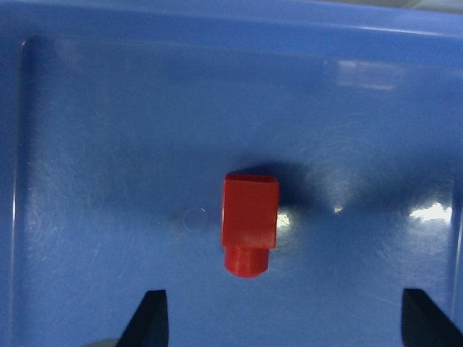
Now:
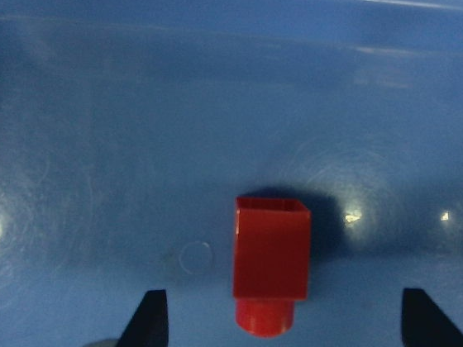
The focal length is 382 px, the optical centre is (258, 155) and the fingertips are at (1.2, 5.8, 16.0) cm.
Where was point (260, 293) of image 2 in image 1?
[242, 244]
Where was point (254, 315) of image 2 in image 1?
[238, 260]
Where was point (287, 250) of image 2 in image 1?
[262, 210]
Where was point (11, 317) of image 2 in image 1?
[55, 261]
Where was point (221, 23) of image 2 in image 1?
[220, 40]
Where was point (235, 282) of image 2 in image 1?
[223, 237]
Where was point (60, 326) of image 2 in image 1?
[92, 269]
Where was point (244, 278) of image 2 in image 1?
[229, 230]
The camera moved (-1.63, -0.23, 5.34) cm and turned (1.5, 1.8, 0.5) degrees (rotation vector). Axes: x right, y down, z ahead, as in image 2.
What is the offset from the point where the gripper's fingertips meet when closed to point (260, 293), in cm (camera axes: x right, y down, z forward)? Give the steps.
Same point in image 1: (242, 244)
Lens distortion: small
With the camera's turn undone = (242, 244) rotated by (-1.5, -1.8, -0.5) degrees = (231, 255)
Disparity in y = 255 - 293 = -38 px
Pixels from centre = 255 - 155 = 100 px
Depth = (focal length * move down - pixels from centre * move ahead) / disparity = (382 * (-0.23) - 100 * 5.34) / (-38) = (-87.86 - 534) / (-38) = -621.86 / (-38) = 16.4 cm
Right of the camera = (x - centre x) * depth / focal length = (260 - 258) * 16.4 / 382 = 0.1 cm
Down from the camera = (y - centre y) * depth / focal length = (293 - 155) * 16.4 / 382 = 5.9 cm
From the fingertips = (right, down, depth) - fingertips = (0.1, 5.9, 16.4) - (1.2, 5.8, 16.0) = (-1.1, 0.1, 0.4) cm
If I closed now, would that point be between the fingertips? yes
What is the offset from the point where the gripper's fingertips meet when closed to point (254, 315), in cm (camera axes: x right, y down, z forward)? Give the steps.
Same point in image 1: (238, 260)
Lens distortion: small
With the camera's turn undone = (238, 260) rotated by (-1.5, -1.8, -0.5) degrees = (227, 271)
Disparity in y = 271 - 315 = -44 px
Pixels from centre = 271 - 155 = 116 px
Depth = (focal length * move down - pixels from centre * move ahead) / disparity = (382 * (-0.23) - 116 * 5.34) / (-44) = (-87.86 - 619.44) / (-44) = -707.3 / (-44) = 16.1 cm
Right of the camera = (x - centre x) * depth / focal length = (254 - 258) * 16.1 / 382 = -0.2 cm
Down from the camera = (y - centre y) * depth / focal length = (315 - 155) * 16.1 / 382 = 6.7 cm
From the fingertips = (right, down, depth) - fingertips = (-0.2, 6.7, 16.1) - (1.2, 5.8, 16.0) = (-1.4, 0.9, 0.1) cm
If I closed now, would that point be between the fingertips? yes
